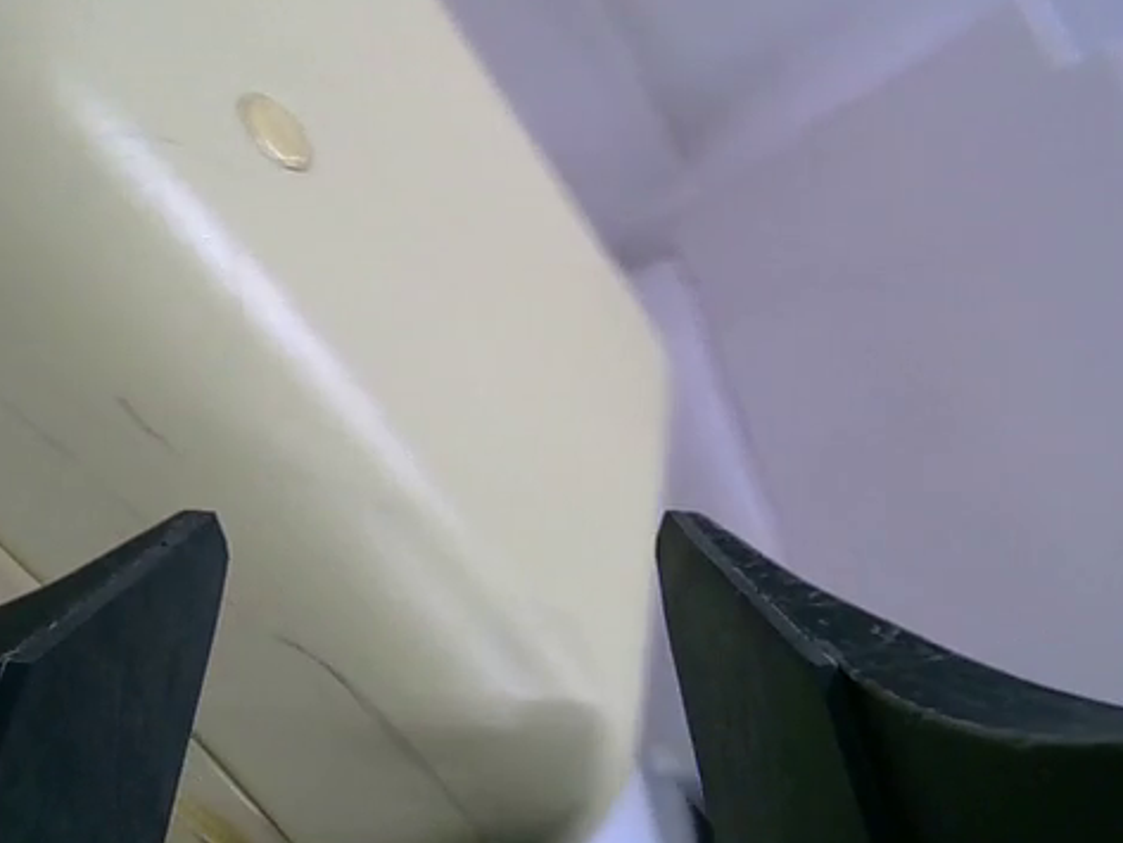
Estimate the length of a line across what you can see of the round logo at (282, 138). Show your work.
Real span ≈ 2.9 cm
Edges: (241, 97), (310, 166)
Span in pixels = √((310 − 241)² + (166 − 97)²) = 98 px
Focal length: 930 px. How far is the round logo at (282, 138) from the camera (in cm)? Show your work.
Distance from the camera = focal length × real span ÷ span in pixels = 930 × 2.9 ÷ 98 = 27.5 cm
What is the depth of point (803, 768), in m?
0.086
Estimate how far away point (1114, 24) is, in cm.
94.8
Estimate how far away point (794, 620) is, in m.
0.096
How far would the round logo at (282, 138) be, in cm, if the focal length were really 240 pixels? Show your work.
Distance from the camera = focal length × real span ÷ span in pixels = 240 × 2.9 ÷ 98 = 7.1 cm
